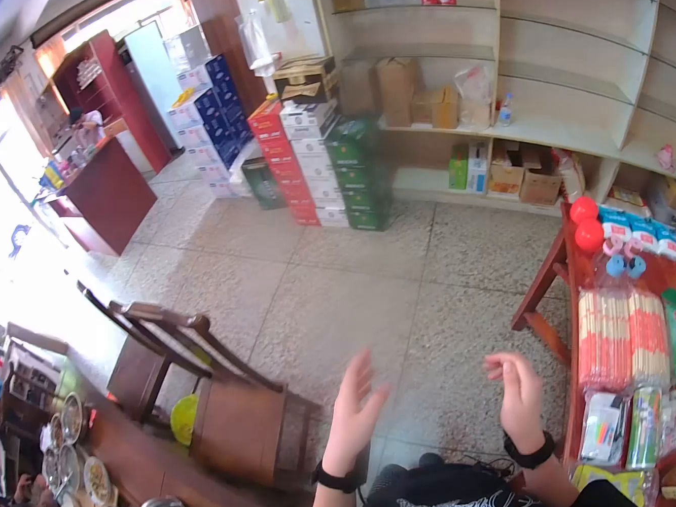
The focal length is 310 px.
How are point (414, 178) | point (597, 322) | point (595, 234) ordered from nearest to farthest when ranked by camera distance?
point (597, 322), point (595, 234), point (414, 178)

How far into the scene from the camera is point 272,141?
5.294 ft

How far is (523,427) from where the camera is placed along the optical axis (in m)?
0.276

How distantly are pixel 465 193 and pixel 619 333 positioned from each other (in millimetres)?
1475

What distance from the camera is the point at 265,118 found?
1477mm

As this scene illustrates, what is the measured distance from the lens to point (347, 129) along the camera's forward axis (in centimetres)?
151.4

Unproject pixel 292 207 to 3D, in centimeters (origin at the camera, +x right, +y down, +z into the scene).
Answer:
(-31.5, -31.3, 210.3)

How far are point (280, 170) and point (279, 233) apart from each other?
52.2cm

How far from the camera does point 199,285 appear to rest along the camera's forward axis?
6.787ft

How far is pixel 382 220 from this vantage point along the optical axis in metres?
1.906

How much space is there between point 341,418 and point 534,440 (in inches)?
9.52

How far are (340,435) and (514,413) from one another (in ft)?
0.682

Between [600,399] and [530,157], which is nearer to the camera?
[600,399]

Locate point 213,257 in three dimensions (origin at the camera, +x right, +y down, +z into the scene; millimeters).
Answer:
(-935, 21, 2203)

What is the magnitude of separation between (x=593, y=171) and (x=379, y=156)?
1302mm

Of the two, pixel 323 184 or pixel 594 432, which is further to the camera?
pixel 323 184

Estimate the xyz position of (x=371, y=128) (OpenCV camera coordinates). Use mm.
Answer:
(162, -672, 1577)

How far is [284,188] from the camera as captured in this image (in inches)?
75.02

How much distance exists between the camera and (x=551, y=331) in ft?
3.773

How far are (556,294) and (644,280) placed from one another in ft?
2.721

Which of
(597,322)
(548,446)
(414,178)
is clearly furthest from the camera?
(414,178)

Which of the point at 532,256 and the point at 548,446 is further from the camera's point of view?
the point at 532,256

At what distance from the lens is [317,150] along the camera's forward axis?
1572mm
